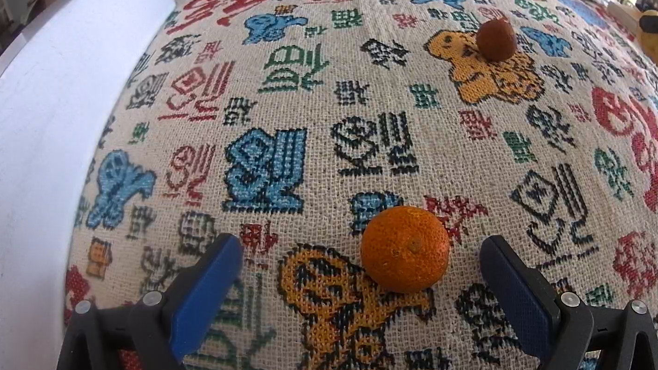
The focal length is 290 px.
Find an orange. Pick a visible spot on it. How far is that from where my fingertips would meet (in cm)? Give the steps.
Where the fingertips would meet: at (358, 231), depth ≈ 13.1 cm
Orange: at (404, 247), depth ≈ 9.1 cm
Forward = object depth - fingertip depth = 9.1 - 13.1 = -4.0 cm
Right of the fingertips ≈ 1.5 cm
Down from the fingertips ≈ -0.4 cm
Distance = √(forward² + right² + down²) = √((-4.0)² + 1.5² + (-0.4)²) = 4.3 cm
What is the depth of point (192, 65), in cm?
19.5
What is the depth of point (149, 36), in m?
0.23
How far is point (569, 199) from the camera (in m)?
0.12
